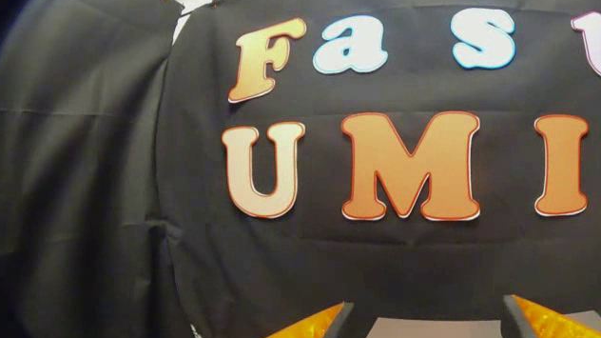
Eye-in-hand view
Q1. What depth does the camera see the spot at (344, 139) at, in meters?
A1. Its depth is about 0.872 m.

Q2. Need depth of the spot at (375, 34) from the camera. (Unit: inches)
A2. The camera is 35.0 in from the spot at (375, 34).

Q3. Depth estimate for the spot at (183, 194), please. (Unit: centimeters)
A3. It's about 112.4 cm away.

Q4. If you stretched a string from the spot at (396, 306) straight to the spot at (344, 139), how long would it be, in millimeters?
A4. 577 mm or so.

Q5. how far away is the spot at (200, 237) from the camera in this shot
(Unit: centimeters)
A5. About 110.3 cm.

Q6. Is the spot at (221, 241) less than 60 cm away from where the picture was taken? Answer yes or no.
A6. No.

